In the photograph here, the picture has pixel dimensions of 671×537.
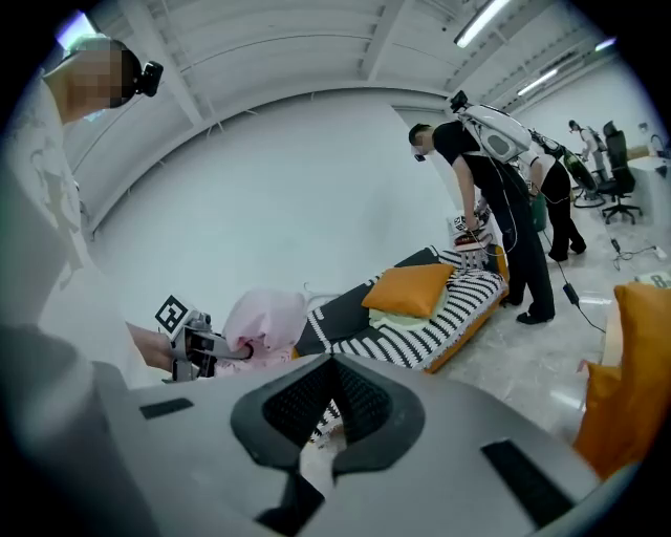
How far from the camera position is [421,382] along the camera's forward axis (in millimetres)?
67

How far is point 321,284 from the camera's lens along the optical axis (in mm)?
1254

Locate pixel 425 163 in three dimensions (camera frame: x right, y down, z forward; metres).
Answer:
(1.008, -1.227, 1.450)

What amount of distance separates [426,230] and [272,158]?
1.585m

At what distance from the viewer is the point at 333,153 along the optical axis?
126.1cm

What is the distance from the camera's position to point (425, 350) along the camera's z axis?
669 mm

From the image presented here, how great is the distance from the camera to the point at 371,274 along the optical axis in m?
1.326

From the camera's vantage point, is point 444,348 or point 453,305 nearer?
point 444,348

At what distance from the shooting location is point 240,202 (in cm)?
112.0

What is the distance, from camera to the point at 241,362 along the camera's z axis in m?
0.215

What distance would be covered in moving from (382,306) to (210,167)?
1852mm

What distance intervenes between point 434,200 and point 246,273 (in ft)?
6.355

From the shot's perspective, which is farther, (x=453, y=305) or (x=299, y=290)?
(x=299, y=290)

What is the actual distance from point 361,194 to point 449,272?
3.117 feet

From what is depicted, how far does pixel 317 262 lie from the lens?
1.245 metres

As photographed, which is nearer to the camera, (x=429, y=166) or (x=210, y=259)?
(x=210, y=259)

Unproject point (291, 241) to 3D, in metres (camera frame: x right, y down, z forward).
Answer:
(-0.345, -0.233, 1.207)
